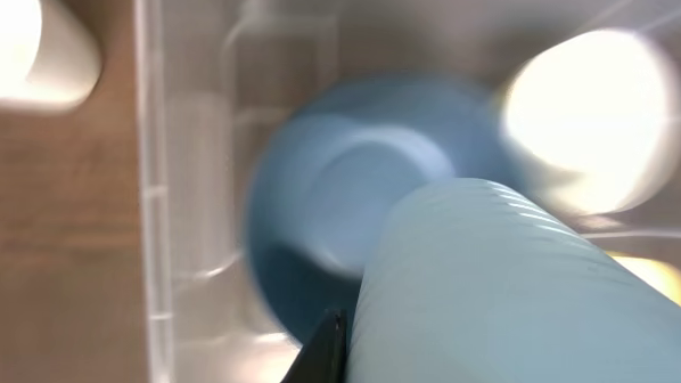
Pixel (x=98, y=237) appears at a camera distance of 26.6 cm.
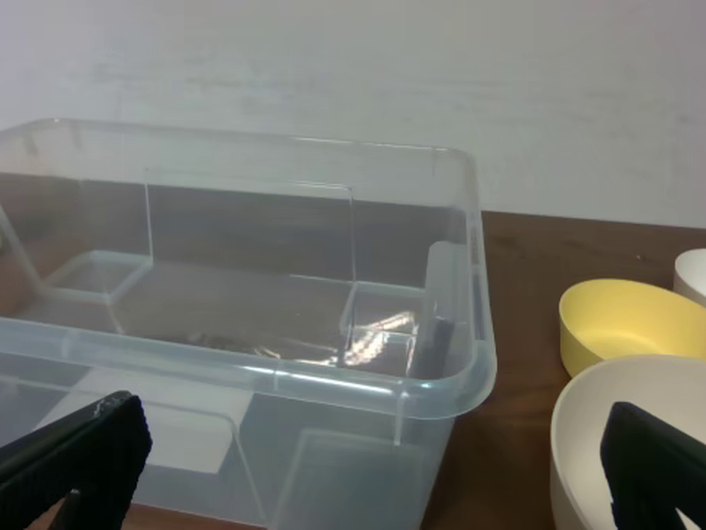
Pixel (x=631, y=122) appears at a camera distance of 50.9 cm.
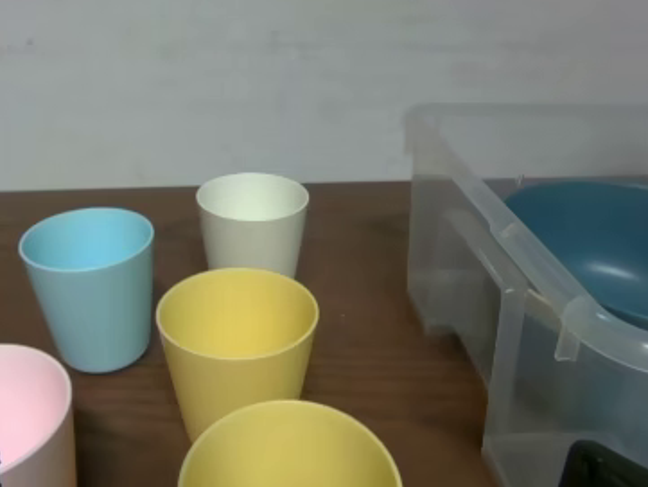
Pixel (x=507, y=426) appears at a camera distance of 28.7 cm.
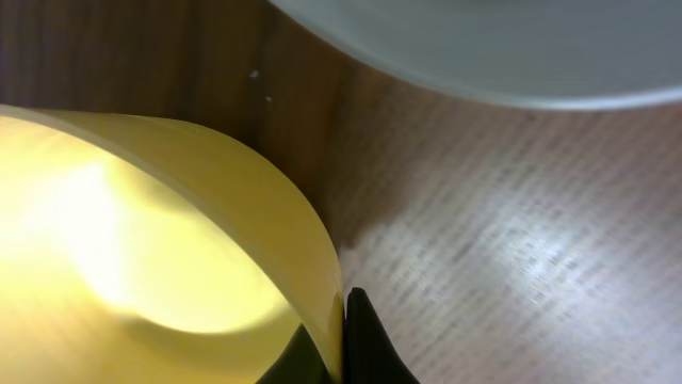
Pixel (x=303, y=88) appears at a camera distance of 9.5 cm.
